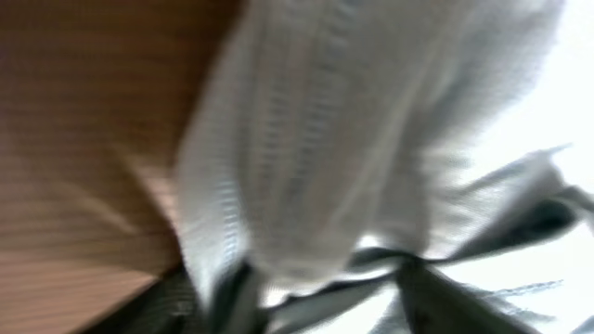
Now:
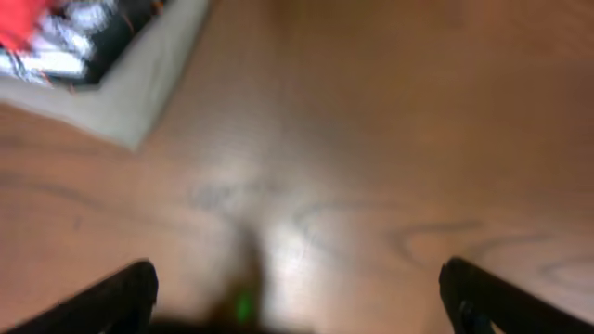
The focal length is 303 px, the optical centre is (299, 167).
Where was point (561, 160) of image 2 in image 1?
out of view
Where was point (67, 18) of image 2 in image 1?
out of view
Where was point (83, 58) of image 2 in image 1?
out of view
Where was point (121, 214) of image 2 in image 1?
out of view
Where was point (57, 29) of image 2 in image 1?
out of view
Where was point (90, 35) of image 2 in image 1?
out of view
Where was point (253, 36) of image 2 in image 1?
out of view
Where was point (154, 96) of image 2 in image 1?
out of view
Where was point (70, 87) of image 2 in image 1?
out of view
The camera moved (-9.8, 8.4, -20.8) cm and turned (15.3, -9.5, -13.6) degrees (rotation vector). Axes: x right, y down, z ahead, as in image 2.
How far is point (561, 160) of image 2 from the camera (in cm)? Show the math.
Same point in image 1: out of view, so can't triangulate
Estimated depth ≈ 31.3 cm
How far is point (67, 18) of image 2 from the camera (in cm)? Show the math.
Same point in image 1: out of view, so can't triangulate
Estimated depth ≈ 19.3 cm
